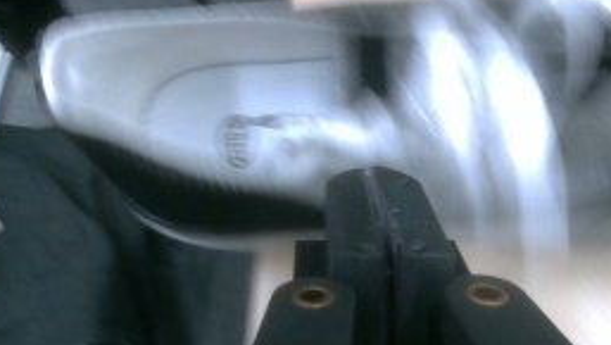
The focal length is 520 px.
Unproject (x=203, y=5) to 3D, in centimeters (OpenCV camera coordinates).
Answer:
(-20.2, -33.1, 103.3)

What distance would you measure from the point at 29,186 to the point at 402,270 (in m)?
0.255

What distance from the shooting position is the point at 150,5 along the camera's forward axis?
1061mm

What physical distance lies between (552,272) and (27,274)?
0.235m

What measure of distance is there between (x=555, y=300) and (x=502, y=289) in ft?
0.338

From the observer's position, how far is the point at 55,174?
29.1 cm

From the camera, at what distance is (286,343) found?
0.216 feet

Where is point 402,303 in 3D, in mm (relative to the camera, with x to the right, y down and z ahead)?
(16, 21, 82)

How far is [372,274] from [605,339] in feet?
0.385

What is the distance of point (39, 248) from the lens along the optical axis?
0.262 metres

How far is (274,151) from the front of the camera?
0.148 metres

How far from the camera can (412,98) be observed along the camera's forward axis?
0.149 meters

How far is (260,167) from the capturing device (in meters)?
0.146

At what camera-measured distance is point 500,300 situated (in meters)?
0.074

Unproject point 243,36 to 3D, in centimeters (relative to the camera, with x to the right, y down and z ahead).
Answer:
(-1.9, -4.3, 16.3)

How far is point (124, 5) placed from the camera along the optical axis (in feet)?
3.517
